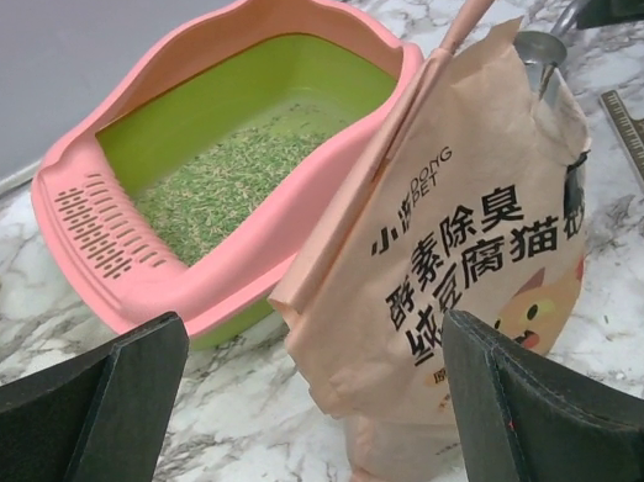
Prompt: So how far away from us is pixel (310, 112) in this picture (inches)?
Response: 23.6

Prompt: Does pixel (11, 57) sit beyond the 10 inches mark from the camera? (Y/N)
Response: Y

Prompt: please estimate depth for pixel (177, 1)
In inches, please.
Response: 24.6

Prompt: Pixel (205, 37) is how far from the camera (inches)?
Response: 19.7

Prompt: Is it the case that pixel (45, 99) is closer to the camera than pixel (640, 232)? (Y/N)
Response: N

